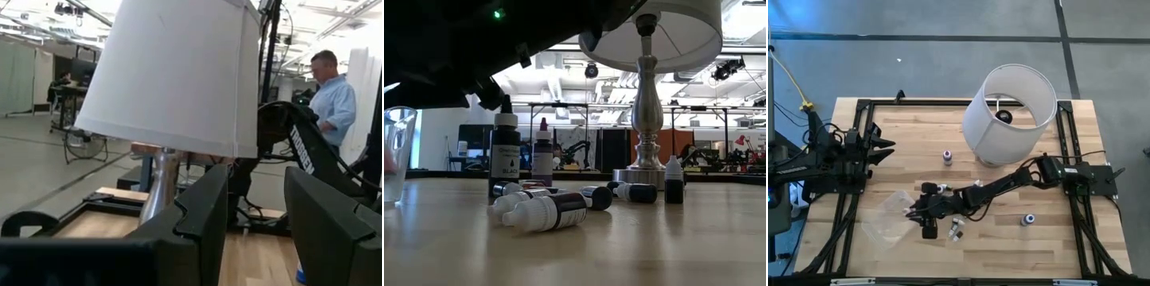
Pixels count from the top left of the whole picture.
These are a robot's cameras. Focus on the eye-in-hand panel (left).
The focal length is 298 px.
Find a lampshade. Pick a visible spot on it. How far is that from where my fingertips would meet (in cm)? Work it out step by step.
Where the fingertips would meet: pixel (262, 181), depth ≈ 11.0 cm
Lampshade: pixel (172, 62), depth ≈ 33.3 cm
Forward = object depth - fingertip depth = 33.3 - 11.0 = 22.3 cm
Right of the fingertips ≈ -8.0 cm
Down from the fingertips ≈ -9.3 cm
Straight-line distance = √(forward² + right² + down²) = √(22.3² + (-8.0)² + (-9.3)²) = 25.5 cm
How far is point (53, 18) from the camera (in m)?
5.357
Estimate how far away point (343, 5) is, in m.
4.553
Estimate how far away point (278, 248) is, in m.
0.699
